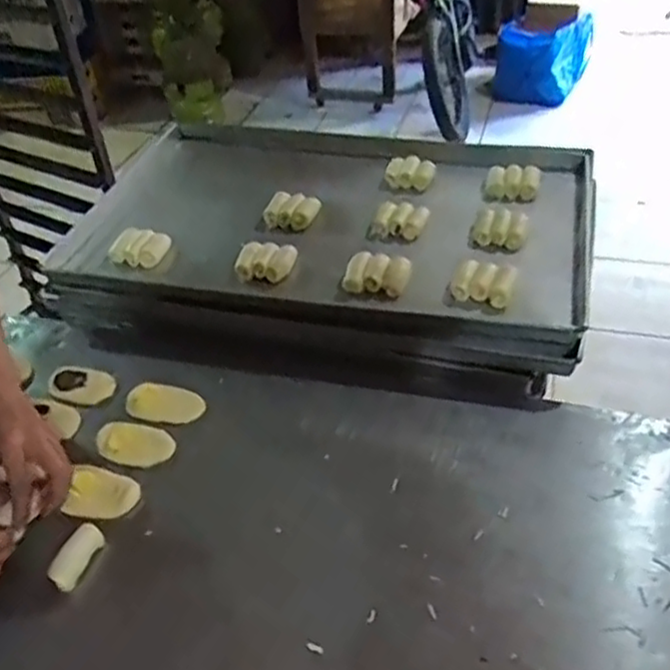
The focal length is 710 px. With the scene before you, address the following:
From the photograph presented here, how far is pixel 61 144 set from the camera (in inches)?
69.20

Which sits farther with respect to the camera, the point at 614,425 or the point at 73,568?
the point at 614,425

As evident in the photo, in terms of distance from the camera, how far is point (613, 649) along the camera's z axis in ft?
1.929

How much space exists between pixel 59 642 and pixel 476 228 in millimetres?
711

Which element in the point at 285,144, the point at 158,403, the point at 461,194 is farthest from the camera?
the point at 285,144

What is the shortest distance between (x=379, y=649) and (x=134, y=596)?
0.232 meters

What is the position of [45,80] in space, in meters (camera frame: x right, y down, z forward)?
(-0.675, -0.593, 1.662)

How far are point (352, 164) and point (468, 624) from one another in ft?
2.525

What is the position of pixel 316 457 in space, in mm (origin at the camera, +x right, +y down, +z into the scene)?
(-20, 132, 765)

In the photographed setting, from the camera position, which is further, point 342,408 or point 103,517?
point 342,408

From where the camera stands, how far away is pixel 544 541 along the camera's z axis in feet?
2.209

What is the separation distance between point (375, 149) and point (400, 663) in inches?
30.70

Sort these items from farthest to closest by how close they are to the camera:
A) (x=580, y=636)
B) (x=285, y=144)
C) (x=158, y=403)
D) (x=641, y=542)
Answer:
(x=285, y=144), (x=158, y=403), (x=641, y=542), (x=580, y=636)

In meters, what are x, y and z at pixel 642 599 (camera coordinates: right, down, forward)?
(0.268, 0.230, 0.621)

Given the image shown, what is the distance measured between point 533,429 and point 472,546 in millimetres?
162

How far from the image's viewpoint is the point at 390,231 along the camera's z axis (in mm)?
1002

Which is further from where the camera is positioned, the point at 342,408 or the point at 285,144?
the point at 285,144

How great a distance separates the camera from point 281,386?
0.841 metres

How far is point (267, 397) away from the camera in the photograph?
83.1cm

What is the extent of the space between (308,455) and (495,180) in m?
0.546

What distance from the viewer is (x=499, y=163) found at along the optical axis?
1085mm

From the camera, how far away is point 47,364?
93.0cm

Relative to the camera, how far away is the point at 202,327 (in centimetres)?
94.4
